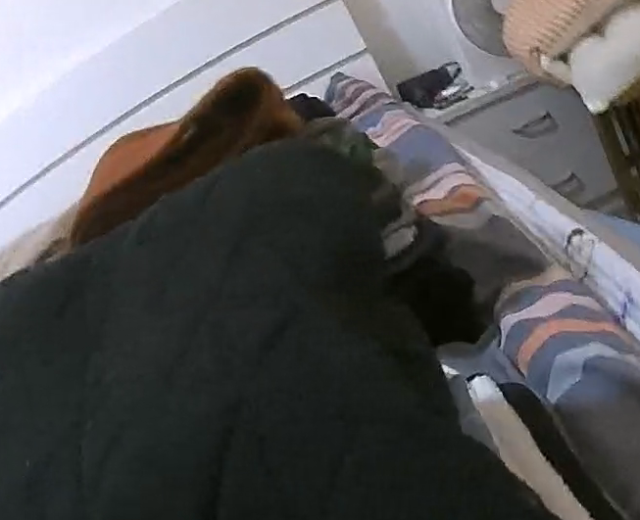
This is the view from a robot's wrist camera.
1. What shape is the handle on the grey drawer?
A shallow curved bow
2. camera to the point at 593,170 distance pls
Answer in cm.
161 centimeters
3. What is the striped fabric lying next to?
It is lying next to the large dark quilted cloth.
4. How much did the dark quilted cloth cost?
Can't tell from the photo
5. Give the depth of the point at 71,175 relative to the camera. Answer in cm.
182 centimeters
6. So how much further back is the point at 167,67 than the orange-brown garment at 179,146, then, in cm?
129 centimeters
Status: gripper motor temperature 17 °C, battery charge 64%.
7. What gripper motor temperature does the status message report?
The gripper motor temperature is reported as 17 °C.
